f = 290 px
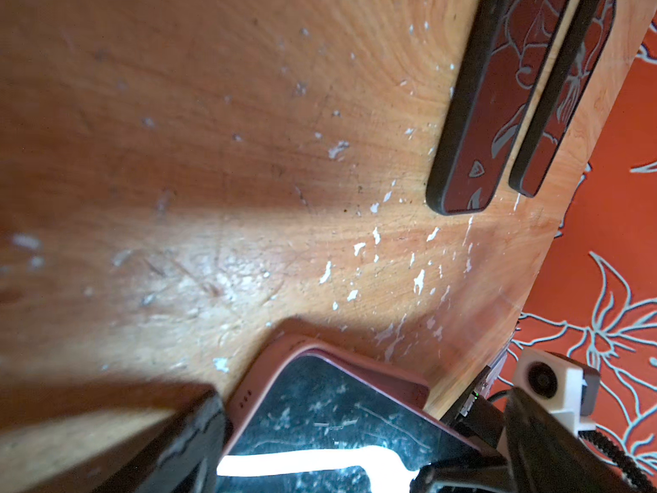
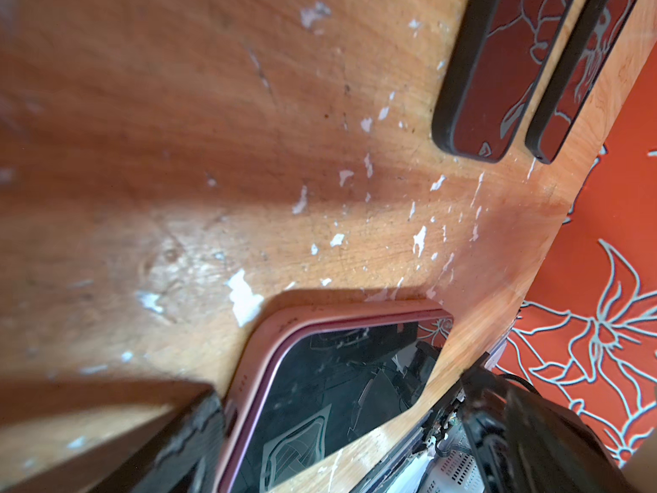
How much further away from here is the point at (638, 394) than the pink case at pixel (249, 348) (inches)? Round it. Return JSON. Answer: {"estimate_in": 16}
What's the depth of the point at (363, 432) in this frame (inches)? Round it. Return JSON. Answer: {"estimate_in": 6}
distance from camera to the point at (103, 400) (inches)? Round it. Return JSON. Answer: {"estimate_in": 3}
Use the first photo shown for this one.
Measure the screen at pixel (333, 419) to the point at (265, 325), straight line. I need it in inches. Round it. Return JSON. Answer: {"estimate_in": 2}
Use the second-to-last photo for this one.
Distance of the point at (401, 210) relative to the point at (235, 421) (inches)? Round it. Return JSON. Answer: {"estimate_in": 4}
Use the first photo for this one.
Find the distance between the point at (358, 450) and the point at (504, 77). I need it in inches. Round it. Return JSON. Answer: {"estimate_in": 7}
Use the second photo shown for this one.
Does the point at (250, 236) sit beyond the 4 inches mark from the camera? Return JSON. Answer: {"estimate": false}
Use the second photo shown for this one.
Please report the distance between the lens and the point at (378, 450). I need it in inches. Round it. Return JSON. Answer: {"estimate_in": 11}
